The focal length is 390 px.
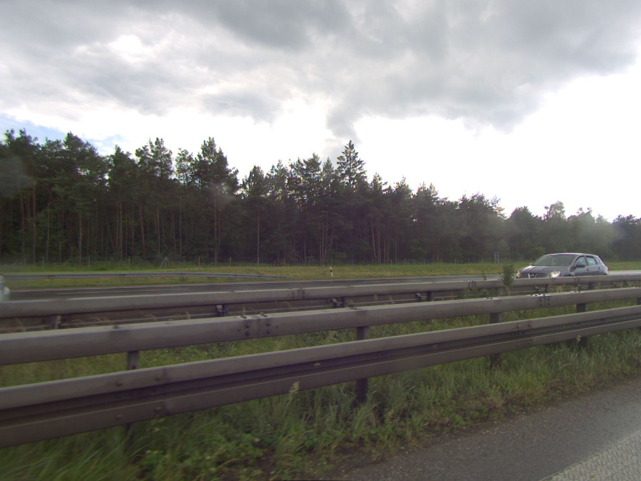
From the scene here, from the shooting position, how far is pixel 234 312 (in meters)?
5.70

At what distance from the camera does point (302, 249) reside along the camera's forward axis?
60629 mm

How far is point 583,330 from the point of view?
584cm

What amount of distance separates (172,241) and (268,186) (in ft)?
51.6

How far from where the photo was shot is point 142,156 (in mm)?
44876

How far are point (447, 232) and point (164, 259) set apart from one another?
4489 cm

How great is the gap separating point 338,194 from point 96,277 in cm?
5526

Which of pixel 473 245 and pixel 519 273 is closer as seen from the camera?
pixel 519 273

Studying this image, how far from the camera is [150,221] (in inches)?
2041

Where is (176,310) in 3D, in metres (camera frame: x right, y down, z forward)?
(-1.97, 0.92, 5.34)

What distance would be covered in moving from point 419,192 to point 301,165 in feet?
80.9

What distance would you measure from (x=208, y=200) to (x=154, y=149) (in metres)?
8.68

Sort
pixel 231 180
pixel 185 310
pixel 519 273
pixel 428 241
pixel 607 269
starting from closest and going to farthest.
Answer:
pixel 185 310 → pixel 519 273 → pixel 607 269 → pixel 231 180 → pixel 428 241

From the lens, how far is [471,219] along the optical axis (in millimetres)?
78757

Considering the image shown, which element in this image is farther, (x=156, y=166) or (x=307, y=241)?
(x=307, y=241)

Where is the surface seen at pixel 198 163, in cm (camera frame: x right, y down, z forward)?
(-1482, -899, 4746)

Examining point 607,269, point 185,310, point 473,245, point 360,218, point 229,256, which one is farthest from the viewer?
point 473,245

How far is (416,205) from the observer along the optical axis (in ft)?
228

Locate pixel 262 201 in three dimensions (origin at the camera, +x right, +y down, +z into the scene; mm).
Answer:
(-7525, -4780, 50686)

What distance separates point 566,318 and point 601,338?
1.04 metres

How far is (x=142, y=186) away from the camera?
141 feet

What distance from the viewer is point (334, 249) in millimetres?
57505
